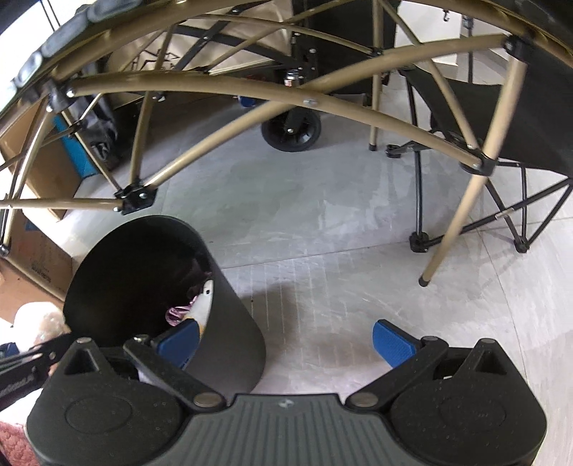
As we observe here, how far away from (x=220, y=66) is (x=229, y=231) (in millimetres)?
438

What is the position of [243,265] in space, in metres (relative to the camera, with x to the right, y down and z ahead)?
(-0.095, 0.015, 0.565)

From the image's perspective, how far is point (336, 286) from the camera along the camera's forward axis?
51.5 centimetres

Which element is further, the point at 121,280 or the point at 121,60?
the point at 121,60

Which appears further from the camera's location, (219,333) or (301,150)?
(301,150)

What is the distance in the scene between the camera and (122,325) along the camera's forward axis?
34.3cm

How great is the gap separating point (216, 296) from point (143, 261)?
18.7 cm

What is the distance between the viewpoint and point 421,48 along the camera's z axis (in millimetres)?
141

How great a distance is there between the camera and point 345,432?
45 mm

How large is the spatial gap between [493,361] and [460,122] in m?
0.30

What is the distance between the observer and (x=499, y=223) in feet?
1.74

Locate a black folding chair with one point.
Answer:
(540, 128)

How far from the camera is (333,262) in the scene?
0.54 meters

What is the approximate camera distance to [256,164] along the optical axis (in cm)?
72.6

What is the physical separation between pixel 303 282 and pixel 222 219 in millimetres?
266

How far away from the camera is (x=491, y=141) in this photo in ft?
0.66

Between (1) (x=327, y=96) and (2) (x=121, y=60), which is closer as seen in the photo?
(1) (x=327, y=96)

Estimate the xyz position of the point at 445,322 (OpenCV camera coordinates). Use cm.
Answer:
(30.6, 12.4, 44.3)
